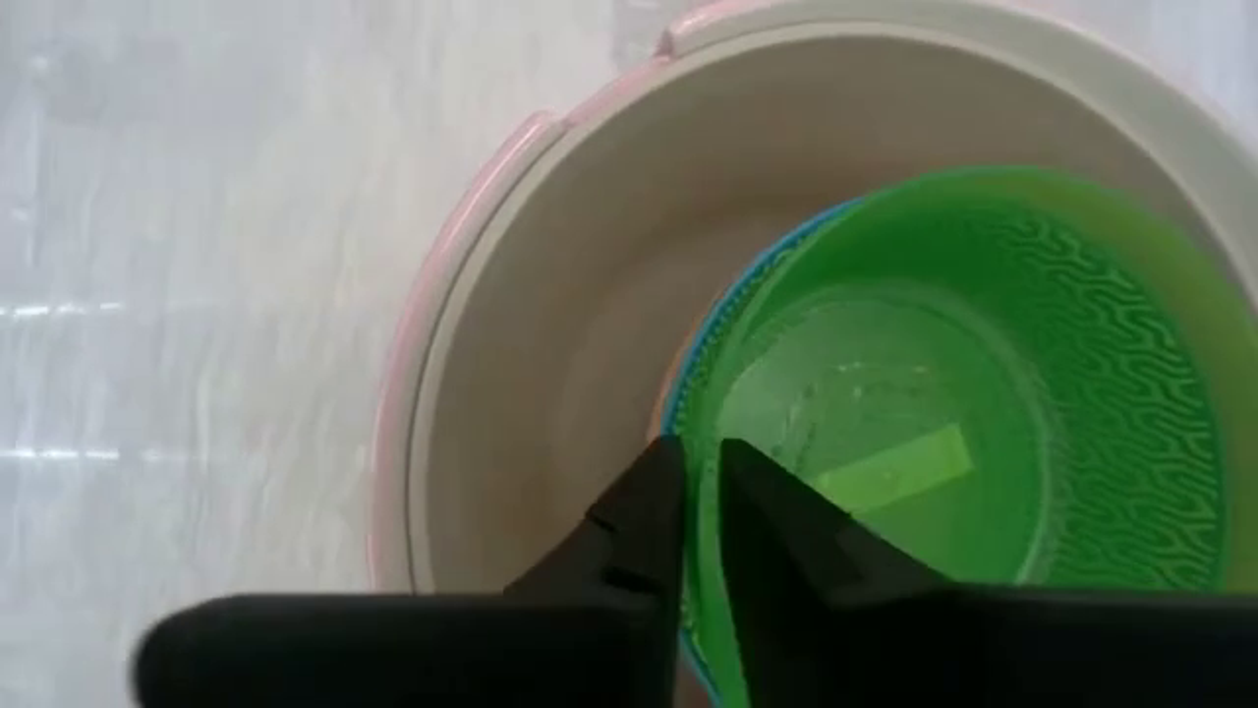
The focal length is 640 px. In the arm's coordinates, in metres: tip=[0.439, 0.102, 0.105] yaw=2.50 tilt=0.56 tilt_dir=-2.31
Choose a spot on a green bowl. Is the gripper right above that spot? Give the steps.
Green bowl: pixel (979, 360)
Spot straight below the gripper: (655, 471)
Gap right in the image ≈ 0.066 m
Gap up in the image ≈ 0.022 m
Image right, in the arm's axes = (cos(yaw), sin(yaw)) = (cos(2.50), sin(2.50)) = (-0.801, 0.598)
Image up, in the arm's axes = (-sin(yaw), cos(yaw)) = (-0.598, -0.801)
Move = gap right × image right + gap up × image up = 0.066 × (-0.801, 0.598) + 0.022 × (-0.598, -0.801) = (-0.066, 0.022) m
Target = tip + move = (0.439, 0.102) + (-0.066, 0.022) = (0.373, 0.124) m
Length of the move = √((-0.066)² + 0.022²) = 0.070 m
Lined up (within 0.02 m)? 0.070 ≥ 0.02, so no
